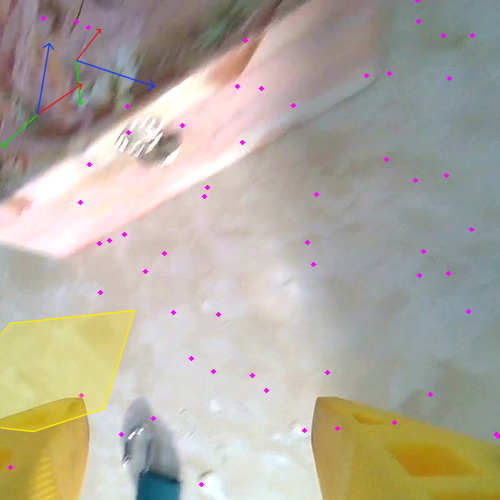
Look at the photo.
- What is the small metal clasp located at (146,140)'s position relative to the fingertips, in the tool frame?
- left: 0.9 inches, up: 1.5 inches and forward: 5.2 inches
